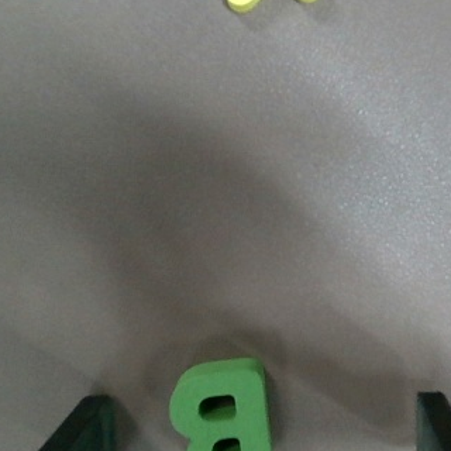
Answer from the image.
[request] right of the claw: the green letter at column 219, row 402?
[reply] No.
